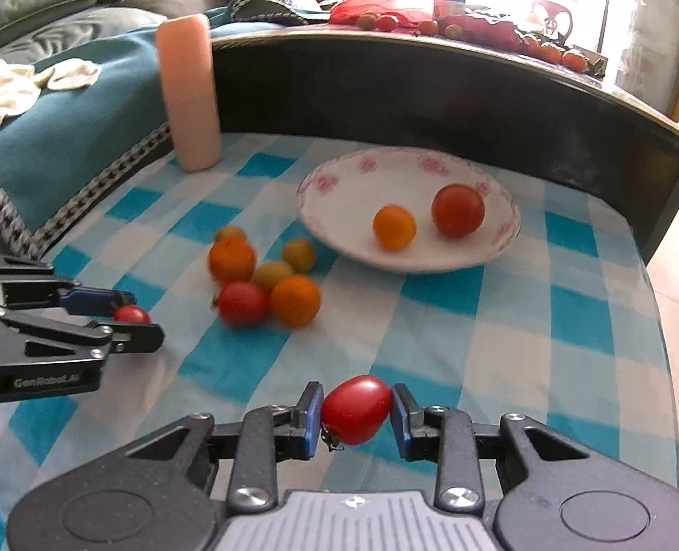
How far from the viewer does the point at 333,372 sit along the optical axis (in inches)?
8.06

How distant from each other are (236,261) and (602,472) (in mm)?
236

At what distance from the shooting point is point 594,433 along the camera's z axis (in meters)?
0.158

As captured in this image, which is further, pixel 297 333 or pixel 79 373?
pixel 297 333

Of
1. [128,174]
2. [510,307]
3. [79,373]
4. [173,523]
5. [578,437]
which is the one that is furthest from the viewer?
[128,174]

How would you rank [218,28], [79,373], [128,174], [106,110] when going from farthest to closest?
1. [218,28]
2. [128,174]
3. [106,110]
4. [79,373]

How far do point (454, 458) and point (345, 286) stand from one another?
0.192 metres

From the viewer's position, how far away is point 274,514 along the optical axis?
49 mm

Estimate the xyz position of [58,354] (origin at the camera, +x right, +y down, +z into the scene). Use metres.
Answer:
(-0.130, 0.032, 0.123)

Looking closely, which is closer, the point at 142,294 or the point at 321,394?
the point at 321,394

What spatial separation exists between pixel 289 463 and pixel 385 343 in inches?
3.70

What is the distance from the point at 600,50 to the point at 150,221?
283.3cm

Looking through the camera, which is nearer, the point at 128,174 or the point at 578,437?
the point at 578,437

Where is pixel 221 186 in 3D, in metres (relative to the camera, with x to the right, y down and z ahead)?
(-0.129, -0.099, 0.368)

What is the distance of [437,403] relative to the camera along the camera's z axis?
0.612 ft

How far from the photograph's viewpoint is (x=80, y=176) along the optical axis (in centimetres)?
31.2

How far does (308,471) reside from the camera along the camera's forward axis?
16.1 centimetres

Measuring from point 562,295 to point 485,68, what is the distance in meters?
0.233

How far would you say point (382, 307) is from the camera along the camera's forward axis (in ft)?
0.790

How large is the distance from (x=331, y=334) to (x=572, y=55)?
65.9 cm

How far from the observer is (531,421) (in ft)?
0.258

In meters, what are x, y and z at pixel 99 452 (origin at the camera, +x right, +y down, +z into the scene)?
(-0.149, 0.103, 0.160)

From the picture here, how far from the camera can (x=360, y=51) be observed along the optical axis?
0.333 meters
